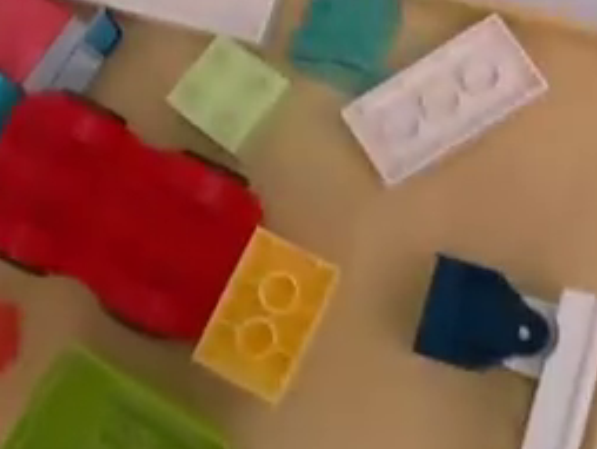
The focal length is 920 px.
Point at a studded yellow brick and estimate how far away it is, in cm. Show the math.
Pixel: (269, 316)
Opposite edges: (233, 383), (300, 249)
Size in the image = sqrt((300 - 233)^2 + (383 - 249)^2) = 150 px
True size: about 4.8 cm
Distance = focal length * true size / size in the image = 920 * 4.8 / 150 = 29.4 cm
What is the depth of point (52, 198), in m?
0.31
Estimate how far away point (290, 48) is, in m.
0.33
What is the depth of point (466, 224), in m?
0.32
